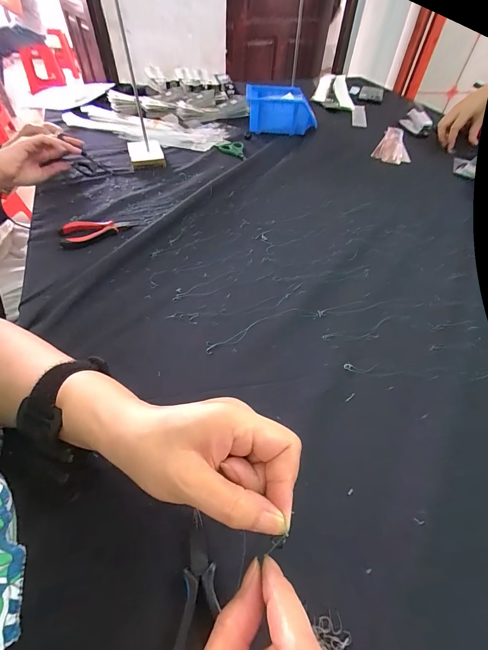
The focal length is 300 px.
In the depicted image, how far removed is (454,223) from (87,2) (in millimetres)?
2291

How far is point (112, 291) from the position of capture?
40.3cm

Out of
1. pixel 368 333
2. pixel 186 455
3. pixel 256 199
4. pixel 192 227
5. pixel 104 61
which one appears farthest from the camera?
pixel 104 61

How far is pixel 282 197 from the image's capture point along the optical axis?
1.952 feet

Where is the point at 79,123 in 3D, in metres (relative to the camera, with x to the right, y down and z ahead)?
(-0.427, -0.524, 0.776)

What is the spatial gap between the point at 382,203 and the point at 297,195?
6.60 inches

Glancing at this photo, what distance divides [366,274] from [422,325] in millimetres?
111

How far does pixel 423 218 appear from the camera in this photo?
1.885ft

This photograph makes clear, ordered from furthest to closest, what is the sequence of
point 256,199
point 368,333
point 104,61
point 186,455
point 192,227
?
point 104,61 > point 256,199 > point 192,227 > point 368,333 > point 186,455

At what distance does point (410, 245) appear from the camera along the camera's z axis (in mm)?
512

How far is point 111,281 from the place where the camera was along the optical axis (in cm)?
41.0

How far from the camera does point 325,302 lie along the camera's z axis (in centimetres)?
40.9

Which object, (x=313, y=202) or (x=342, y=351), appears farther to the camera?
(x=313, y=202)

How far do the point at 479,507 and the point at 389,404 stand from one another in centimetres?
10.8

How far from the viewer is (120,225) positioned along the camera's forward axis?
49.6 centimetres

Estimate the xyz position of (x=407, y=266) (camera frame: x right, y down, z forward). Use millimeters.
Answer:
(260, -93, 474)

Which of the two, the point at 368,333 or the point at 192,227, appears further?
the point at 192,227

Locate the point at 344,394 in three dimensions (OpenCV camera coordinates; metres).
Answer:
(0.110, 0.076, 0.325)

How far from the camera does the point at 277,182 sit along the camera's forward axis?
63.2 centimetres

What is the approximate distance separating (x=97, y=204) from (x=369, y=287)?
19.45 inches

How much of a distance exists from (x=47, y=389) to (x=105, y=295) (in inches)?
7.96

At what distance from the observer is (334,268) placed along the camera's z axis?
457 millimetres
